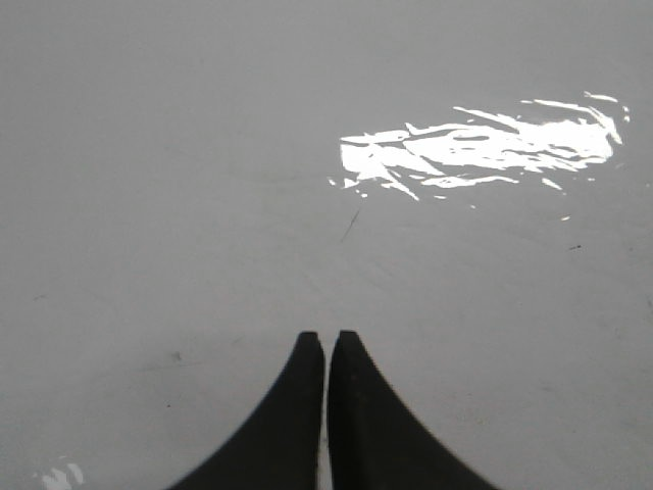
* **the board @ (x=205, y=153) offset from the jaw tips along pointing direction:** 12 cm.
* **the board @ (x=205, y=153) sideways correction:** 5 cm to the left.
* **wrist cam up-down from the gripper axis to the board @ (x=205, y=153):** 2 cm up.
